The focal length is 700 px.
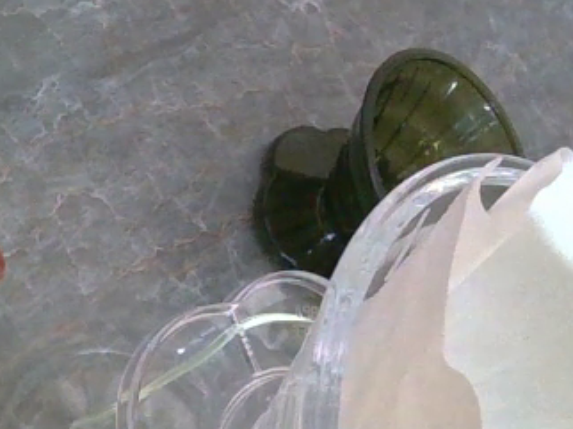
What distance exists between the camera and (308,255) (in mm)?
325

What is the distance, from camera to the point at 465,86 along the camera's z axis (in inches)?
12.59

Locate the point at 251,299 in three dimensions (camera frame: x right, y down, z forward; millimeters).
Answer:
(-9, 22, 176)

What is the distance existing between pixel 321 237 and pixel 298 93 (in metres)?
0.086

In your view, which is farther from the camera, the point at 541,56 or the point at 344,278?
the point at 541,56

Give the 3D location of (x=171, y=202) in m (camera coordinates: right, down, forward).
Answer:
(-0.049, -0.005, 0.302)

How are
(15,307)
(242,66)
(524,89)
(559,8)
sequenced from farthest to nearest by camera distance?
1. (559,8)
2. (524,89)
3. (242,66)
4. (15,307)

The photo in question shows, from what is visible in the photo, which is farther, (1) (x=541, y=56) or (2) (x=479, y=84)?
(1) (x=541, y=56)

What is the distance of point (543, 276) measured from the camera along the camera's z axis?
13.8 cm

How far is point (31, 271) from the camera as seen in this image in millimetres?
255

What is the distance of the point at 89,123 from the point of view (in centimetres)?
28.9

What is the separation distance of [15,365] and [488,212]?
18.3 centimetres

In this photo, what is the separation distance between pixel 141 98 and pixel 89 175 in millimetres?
46

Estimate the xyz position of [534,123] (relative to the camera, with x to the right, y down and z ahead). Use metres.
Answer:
(0.177, -0.064, 0.510)

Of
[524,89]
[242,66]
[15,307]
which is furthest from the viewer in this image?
[524,89]

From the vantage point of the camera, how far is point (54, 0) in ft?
0.968

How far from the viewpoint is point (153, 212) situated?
0.295 metres

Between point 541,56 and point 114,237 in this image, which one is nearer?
point 114,237

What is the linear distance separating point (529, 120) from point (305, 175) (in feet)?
0.789

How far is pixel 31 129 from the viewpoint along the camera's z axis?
0.272 m

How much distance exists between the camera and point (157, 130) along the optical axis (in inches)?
12.12

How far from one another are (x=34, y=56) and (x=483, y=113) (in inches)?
7.65

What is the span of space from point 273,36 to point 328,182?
0.094m
